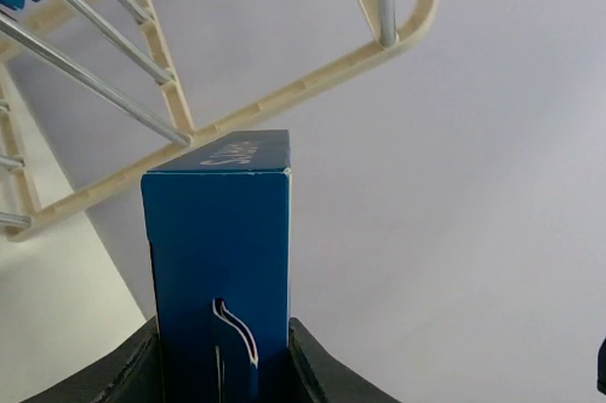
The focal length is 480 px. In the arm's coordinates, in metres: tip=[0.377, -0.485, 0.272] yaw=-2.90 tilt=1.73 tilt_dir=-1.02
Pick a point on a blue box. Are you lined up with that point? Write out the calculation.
Blue box: pixel (215, 202)
Where the gripper would land if it went straight down: left of the image
Gap right in the image: about -0.045 m (measured parallel to the ground, though from here the point appears right of the landing spot)
Gap up in the image: about -0.023 m
Image right, in the arm's axes = (cos(yaw), sin(yaw)) = (cos(-2.90), sin(-2.90)) = (-0.971, -0.239)
Image up, in the arm's axes = (-sin(yaw), cos(yaw)) = (0.239, -0.971)
Move = gap right * image right + gap up * image up = -0.045 * (-0.971, -0.239) + (-0.023) * (0.239, -0.971) = (0.038, 0.033) m
Goal = tip + move = (0.377, -0.485) + (0.038, 0.033) = (0.415, -0.452) m
Distance to move = sqrt(0.038^2 + 0.033^2) = 0.050 m
Lined up (within 0.02 m)? 0.050 >= 0.02, so no
